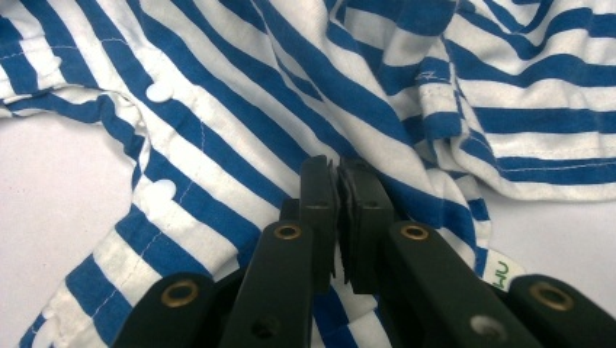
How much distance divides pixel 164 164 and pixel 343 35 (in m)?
0.062

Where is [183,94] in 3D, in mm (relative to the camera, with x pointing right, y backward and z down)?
(-39, -99, -25)

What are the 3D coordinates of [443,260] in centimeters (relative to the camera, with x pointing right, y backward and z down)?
(2.7, -6.2, 1.7)

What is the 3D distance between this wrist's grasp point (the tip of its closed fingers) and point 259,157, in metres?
0.030

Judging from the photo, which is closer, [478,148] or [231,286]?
[231,286]

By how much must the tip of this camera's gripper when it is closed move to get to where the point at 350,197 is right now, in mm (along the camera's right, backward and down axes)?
(2, 31, 0)

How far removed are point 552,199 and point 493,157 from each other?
1.21 inches

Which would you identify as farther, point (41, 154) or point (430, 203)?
point (41, 154)

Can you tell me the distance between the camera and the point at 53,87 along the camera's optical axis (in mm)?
109

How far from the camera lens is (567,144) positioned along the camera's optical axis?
12.4 centimetres

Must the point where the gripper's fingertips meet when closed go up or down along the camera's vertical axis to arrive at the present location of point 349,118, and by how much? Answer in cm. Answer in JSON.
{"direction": "up", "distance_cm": 2.1}

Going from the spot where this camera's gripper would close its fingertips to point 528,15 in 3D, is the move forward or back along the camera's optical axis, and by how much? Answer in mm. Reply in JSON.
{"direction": "forward", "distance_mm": 28}

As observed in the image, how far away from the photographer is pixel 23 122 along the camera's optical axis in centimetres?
11.7

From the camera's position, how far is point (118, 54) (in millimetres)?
101

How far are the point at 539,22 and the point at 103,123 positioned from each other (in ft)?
0.586

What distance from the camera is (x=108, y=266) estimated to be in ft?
0.274

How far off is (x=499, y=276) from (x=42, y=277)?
0.147 m

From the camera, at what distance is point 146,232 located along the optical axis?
0.279 feet

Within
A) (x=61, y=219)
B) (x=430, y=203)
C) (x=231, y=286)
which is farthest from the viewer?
(x=61, y=219)

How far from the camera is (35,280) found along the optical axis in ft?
0.333

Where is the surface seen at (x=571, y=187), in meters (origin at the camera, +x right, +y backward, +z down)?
(0.099, -0.117, 0.005)

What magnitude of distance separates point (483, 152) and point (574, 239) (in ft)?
0.161

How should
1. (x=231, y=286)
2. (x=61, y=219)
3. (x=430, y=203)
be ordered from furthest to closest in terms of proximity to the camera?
(x=61, y=219)
(x=430, y=203)
(x=231, y=286)

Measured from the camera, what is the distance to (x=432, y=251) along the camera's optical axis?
64 mm

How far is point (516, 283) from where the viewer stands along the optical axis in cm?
5.9

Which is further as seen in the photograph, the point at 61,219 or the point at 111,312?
the point at 61,219

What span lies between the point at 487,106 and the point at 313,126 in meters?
0.078
